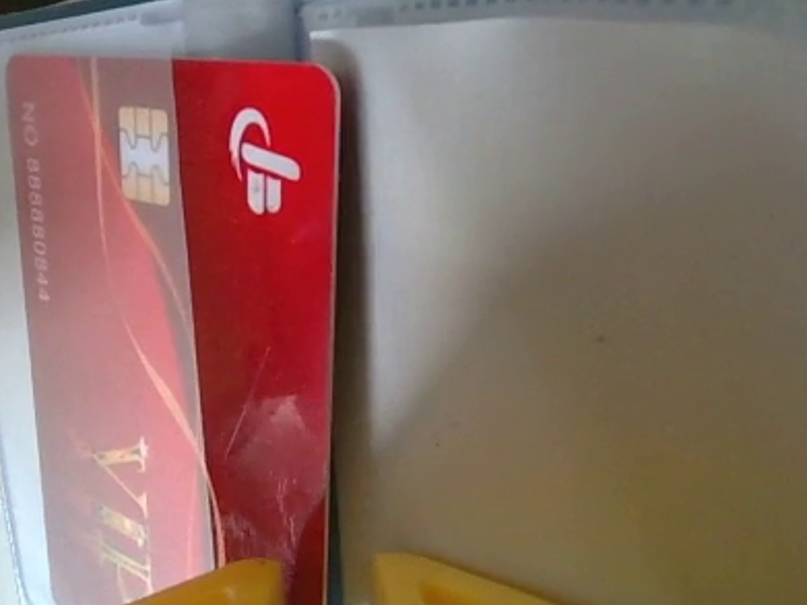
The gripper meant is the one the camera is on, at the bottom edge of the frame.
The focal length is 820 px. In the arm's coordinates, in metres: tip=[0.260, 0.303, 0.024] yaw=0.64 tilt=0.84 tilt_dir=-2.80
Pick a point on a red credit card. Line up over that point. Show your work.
Red credit card: at (180, 180)
Going straight down, the gripper lands at: (329, 598)
Error right in the image: about -0.022 m
Error up in the image: about 0.046 m
Image right, in the arm's axes = (cos(yaw), sin(yaw)) = (cos(0.64), sin(0.64)) = (0.802, 0.597)
Image up, in the arm's axes = (-sin(yaw), cos(yaw)) = (-0.597, 0.802)
Move = error right * image right + error up * image up = -0.022 * (0.802, 0.597) + 0.046 * (-0.597, 0.802) = (-0.045, 0.024) m
Goal = tip + move = (0.260, 0.303) + (-0.045, 0.024) = (0.215, 0.327) m
Length of the move = sqrt((-0.045)^2 + 0.024^2) = 0.051 m
Lined up to begin with (within 0.02 m)? 0.051 >= 0.02, so no
